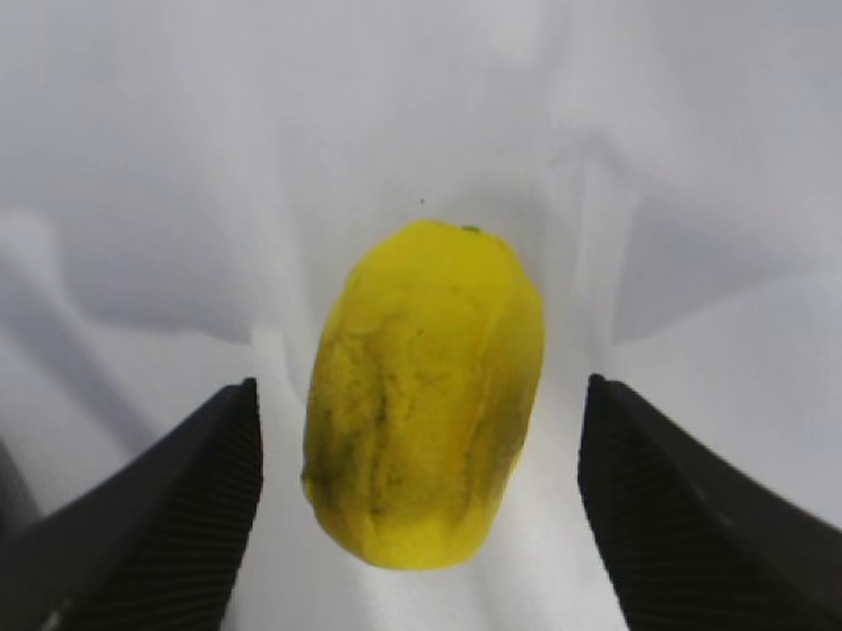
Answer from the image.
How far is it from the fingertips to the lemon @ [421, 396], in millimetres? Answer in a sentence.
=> The lemon @ [421, 396] sits 17 millimetres from the gripper's fingertips.
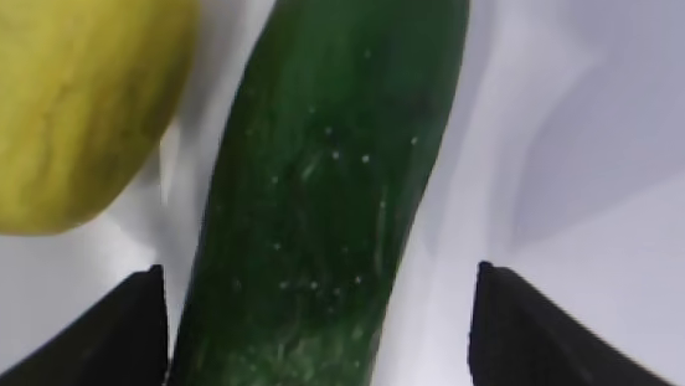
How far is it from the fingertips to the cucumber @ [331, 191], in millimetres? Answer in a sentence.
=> The cucumber @ [331, 191] sits 30 millimetres from the gripper's fingertips.
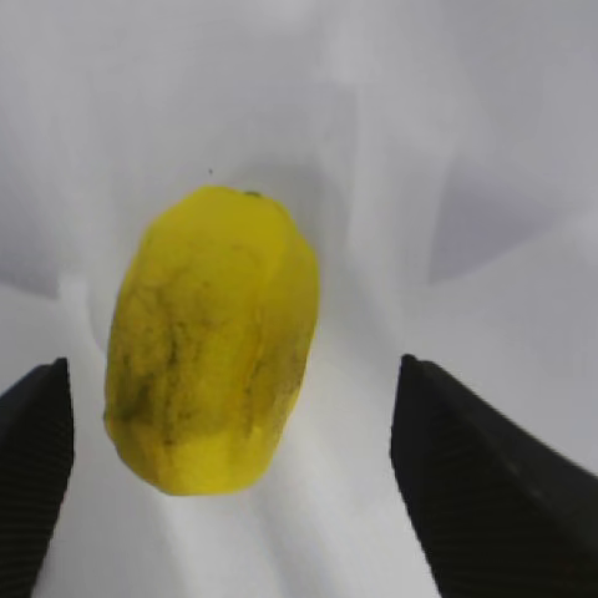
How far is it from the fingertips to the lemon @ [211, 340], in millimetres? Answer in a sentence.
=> The lemon @ [211, 340] sits 16 millimetres from the gripper's fingertips.
